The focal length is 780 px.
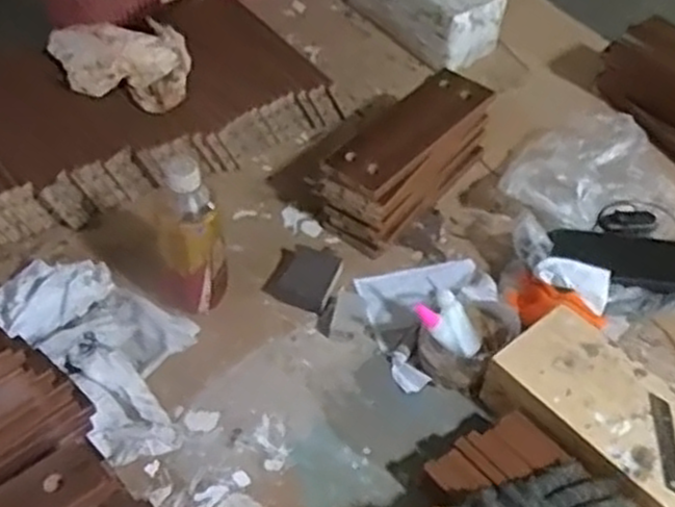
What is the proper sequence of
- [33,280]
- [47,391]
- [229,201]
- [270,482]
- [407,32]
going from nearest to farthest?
[47,391], [270,482], [33,280], [229,201], [407,32]

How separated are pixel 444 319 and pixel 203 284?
252 millimetres

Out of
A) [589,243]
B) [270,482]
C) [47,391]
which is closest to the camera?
[47,391]

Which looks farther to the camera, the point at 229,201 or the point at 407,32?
the point at 407,32

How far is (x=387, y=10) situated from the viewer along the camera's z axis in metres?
1.177

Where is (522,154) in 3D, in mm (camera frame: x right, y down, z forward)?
(234, -122, 1007)

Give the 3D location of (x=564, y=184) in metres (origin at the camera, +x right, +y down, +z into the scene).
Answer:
(0.272, -0.080, 0.953)

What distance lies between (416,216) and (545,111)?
31.0cm

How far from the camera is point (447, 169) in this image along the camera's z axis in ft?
3.232

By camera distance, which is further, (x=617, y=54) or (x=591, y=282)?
(x=617, y=54)

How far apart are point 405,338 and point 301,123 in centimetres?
34.6

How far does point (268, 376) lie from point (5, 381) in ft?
1.047

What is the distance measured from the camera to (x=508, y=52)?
116.8 cm

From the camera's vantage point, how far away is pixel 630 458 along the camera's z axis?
0.688 metres

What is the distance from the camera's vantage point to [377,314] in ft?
2.837

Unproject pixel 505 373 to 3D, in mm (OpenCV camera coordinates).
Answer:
(161, 116, 743)

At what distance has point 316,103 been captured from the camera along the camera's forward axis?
102.5 centimetres

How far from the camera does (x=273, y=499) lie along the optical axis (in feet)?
2.325

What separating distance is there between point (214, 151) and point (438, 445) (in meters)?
0.438

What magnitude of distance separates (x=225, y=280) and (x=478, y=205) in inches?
13.42

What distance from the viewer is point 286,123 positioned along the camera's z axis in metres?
1.016

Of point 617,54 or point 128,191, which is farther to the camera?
point 617,54

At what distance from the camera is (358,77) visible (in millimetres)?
1162
